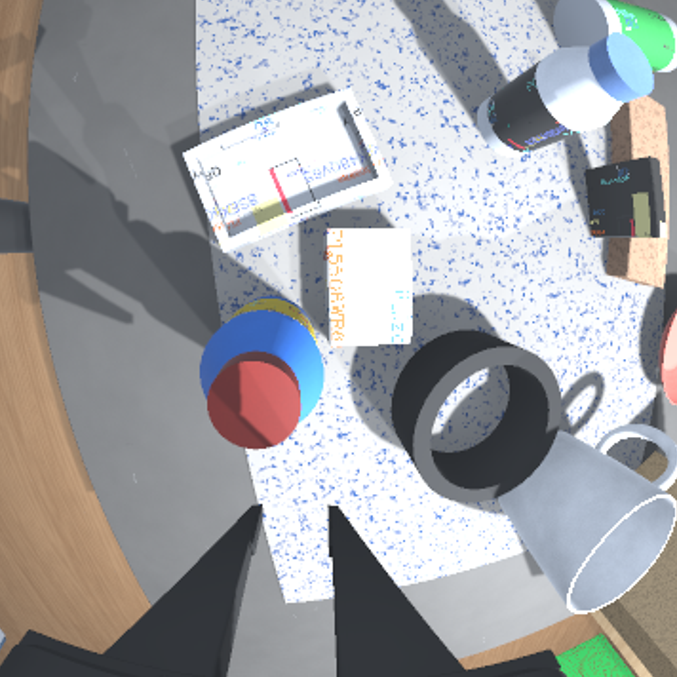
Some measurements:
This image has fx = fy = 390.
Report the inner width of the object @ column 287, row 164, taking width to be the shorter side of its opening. Roughly 4.8 centimetres.
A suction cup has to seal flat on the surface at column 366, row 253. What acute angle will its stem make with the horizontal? Roughly 90°.
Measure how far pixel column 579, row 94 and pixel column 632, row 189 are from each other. Roughly 9.6 centimetres.
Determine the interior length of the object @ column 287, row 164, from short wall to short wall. Roughly 8.5 centimetres.
